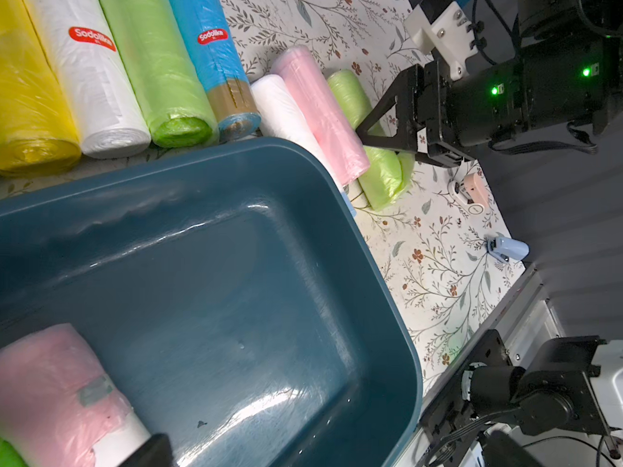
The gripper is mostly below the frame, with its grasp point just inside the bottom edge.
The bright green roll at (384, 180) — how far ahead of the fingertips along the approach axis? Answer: Roughly 28.9 cm.
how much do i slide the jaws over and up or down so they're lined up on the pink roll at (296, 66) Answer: Left 2.7 cm, up 11.3 cm.
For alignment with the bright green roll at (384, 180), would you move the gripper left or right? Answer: Right.
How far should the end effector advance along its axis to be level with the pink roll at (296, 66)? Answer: Roughly 28.9 cm.
